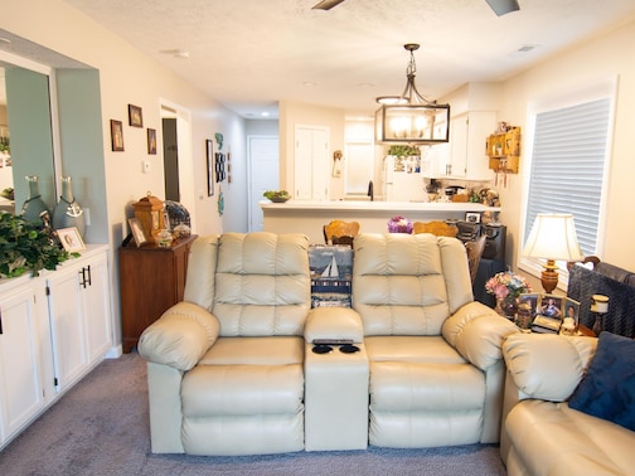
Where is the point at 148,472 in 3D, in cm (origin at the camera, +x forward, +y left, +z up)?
(217, 83, -116)

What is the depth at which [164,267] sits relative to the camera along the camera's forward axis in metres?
3.53

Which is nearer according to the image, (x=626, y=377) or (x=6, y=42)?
(x=626, y=377)

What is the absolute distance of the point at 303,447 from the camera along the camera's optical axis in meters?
2.24

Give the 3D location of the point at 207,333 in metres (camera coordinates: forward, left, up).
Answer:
(2.48, 0.62, -0.54)

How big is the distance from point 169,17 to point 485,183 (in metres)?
4.06

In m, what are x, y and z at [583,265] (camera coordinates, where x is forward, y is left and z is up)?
(3.06, -2.01, -0.20)

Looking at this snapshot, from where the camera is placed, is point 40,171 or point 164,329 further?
point 40,171

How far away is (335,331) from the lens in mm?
2425

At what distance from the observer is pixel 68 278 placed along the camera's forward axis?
2891 mm

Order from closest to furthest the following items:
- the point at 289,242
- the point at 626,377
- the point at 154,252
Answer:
the point at 626,377 < the point at 289,242 < the point at 154,252

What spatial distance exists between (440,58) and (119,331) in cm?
373

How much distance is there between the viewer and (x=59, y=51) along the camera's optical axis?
2811 mm

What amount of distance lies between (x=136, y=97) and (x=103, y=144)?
31.0 inches

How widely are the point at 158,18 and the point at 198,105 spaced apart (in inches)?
109

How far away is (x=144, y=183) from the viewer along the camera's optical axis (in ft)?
13.2

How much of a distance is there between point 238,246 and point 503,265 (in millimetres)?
3192

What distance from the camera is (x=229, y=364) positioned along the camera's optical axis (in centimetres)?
230

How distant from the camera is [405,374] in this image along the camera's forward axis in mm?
2197

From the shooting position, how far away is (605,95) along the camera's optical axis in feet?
9.93

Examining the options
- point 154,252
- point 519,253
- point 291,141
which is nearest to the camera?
point 154,252

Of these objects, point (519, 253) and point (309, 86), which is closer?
point (519, 253)

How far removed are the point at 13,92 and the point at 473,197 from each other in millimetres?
4791
